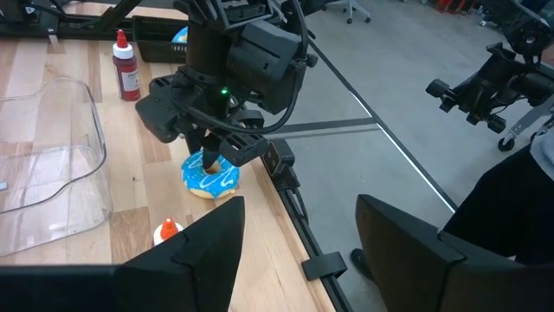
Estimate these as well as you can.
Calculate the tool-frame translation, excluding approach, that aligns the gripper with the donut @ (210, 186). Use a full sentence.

It's 10.5 cm to the left and 11.4 cm down in the gripper's frame.

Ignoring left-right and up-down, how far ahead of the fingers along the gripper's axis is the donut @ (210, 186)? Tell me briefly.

About 25.6 cm along the axis.

